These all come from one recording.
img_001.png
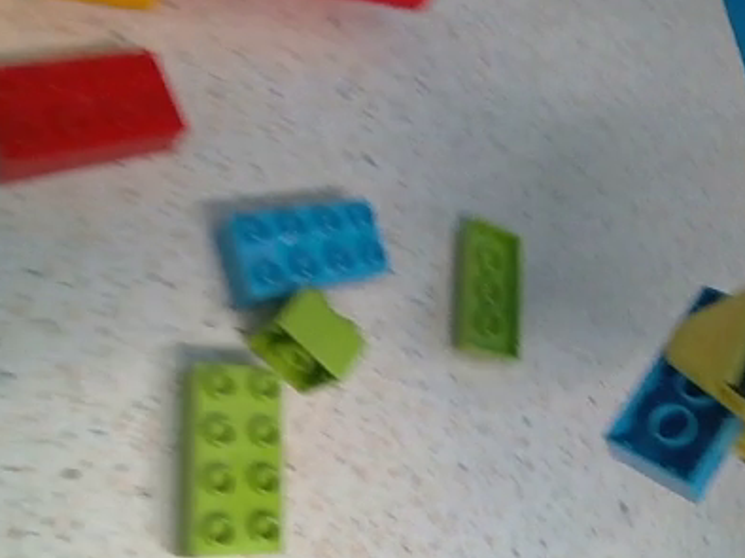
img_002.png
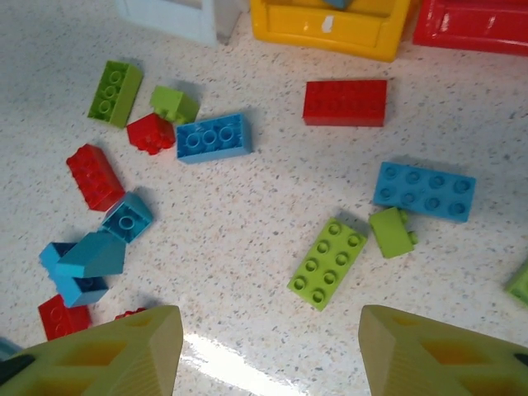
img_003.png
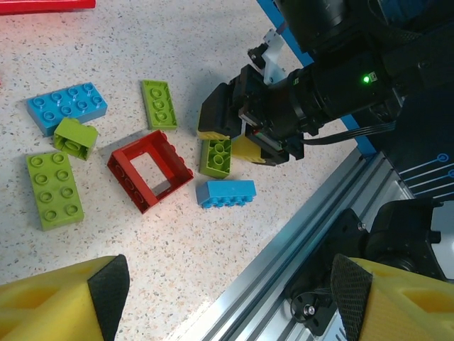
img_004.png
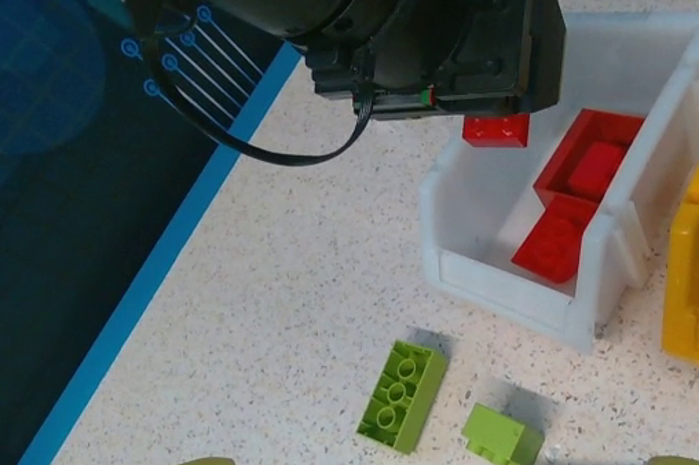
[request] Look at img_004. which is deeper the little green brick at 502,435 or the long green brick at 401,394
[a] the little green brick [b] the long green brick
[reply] [b]
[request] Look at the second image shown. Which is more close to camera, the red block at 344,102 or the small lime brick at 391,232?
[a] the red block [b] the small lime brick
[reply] [b]
